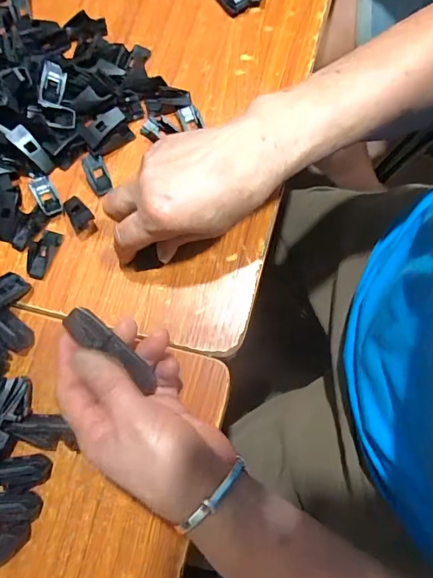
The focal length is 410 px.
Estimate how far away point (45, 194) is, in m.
0.351
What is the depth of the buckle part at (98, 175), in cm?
36.2
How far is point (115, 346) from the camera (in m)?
0.281
